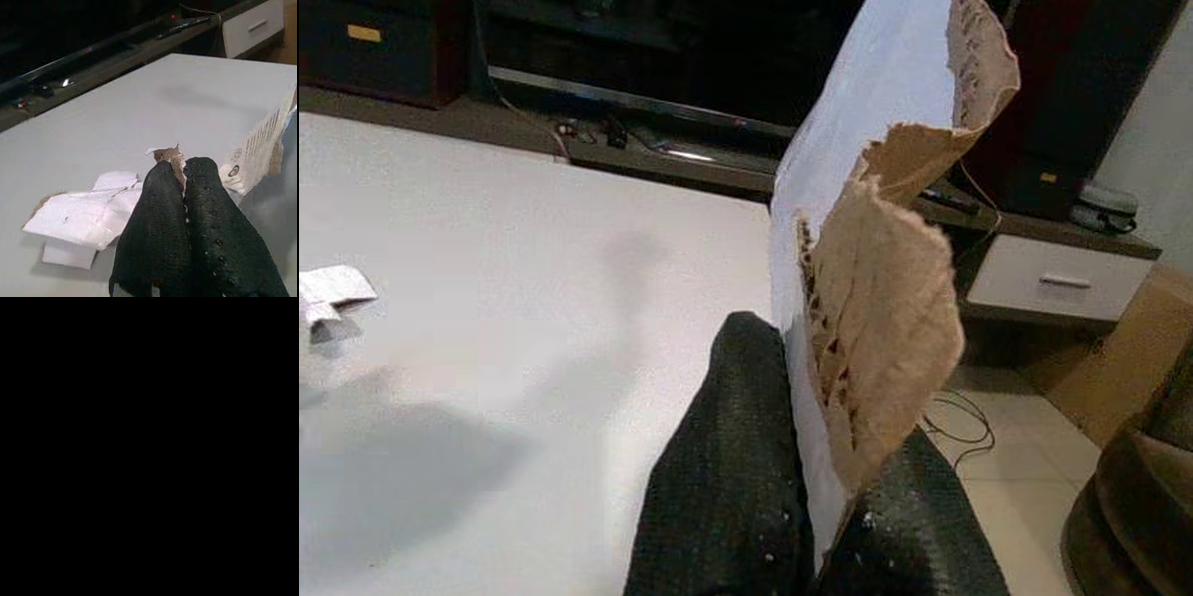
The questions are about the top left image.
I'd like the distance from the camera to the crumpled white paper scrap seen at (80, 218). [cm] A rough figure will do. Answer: about 19 cm
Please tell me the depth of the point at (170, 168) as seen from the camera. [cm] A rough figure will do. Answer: about 9 cm
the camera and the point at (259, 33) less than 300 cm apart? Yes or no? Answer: yes
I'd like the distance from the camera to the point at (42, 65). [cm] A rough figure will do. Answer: about 101 cm
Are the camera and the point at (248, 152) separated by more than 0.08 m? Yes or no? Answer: yes
